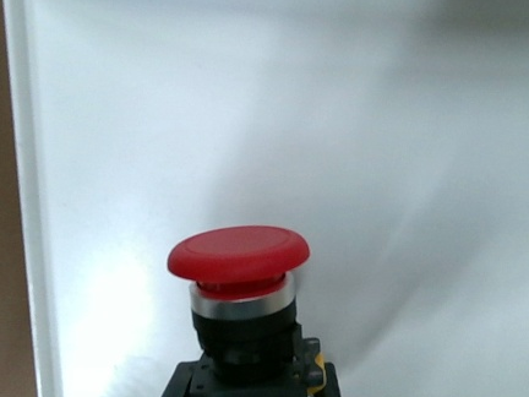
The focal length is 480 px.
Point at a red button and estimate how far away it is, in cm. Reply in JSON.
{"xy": [241, 261], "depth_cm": 13.2}
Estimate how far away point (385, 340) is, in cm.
20.4
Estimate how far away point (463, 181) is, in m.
0.182
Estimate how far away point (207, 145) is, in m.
0.189
